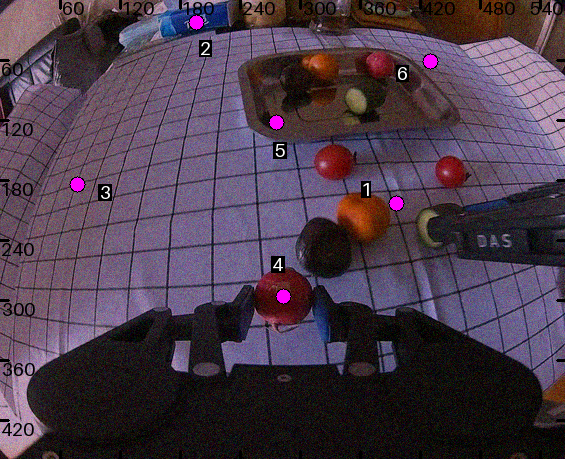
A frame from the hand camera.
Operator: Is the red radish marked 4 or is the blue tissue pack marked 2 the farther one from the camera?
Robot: blue tissue pack
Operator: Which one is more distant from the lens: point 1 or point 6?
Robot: point 6
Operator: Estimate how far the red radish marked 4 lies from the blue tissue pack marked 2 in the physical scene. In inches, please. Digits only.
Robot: 22.2
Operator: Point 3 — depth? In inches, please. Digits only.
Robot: 10.5
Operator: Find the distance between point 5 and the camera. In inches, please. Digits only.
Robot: 11.1
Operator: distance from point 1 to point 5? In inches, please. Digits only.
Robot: 6.2
